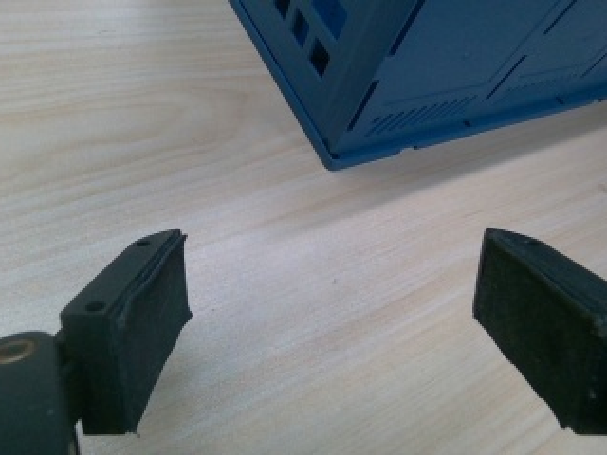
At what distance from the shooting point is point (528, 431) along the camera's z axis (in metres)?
0.147

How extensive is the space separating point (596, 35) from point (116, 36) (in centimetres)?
22.0

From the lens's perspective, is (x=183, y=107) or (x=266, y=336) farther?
(x=183, y=107)

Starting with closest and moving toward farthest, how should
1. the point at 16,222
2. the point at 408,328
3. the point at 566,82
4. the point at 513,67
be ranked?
the point at 16,222
the point at 408,328
the point at 513,67
the point at 566,82

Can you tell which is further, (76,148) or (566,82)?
(566,82)

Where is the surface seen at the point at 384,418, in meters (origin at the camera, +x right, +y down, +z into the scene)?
(0.026, 0.062, 0.135)

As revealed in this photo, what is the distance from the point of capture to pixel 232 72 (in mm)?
188

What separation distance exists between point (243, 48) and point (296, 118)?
1.87 inches

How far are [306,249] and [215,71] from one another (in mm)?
94

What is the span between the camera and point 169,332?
0.087 meters

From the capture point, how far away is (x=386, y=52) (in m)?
0.129

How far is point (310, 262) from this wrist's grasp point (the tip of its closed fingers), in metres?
0.040

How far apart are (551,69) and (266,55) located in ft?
0.459

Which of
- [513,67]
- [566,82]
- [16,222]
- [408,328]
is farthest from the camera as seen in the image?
[566,82]

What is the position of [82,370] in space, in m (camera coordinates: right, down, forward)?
(-0.035, 0.023, 0.064)

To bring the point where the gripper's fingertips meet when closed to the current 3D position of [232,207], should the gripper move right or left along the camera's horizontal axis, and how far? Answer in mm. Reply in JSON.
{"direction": "left", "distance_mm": 33}

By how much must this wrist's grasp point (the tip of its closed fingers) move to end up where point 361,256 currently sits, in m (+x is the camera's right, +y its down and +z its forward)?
(0.016, 0.004, 0.048)

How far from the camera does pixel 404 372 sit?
14.4cm

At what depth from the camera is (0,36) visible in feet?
0.525

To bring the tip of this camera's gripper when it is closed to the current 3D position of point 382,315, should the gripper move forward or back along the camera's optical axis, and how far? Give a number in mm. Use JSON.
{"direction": "forward", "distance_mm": 38}

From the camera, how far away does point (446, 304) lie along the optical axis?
16.3cm

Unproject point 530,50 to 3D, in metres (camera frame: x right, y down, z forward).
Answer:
(0.095, -0.075, 0.175)

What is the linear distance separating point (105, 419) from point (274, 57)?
16.8cm

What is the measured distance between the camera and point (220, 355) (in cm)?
12.9

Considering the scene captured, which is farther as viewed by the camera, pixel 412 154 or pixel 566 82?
pixel 566 82

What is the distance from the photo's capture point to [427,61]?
14.5 cm

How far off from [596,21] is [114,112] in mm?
208
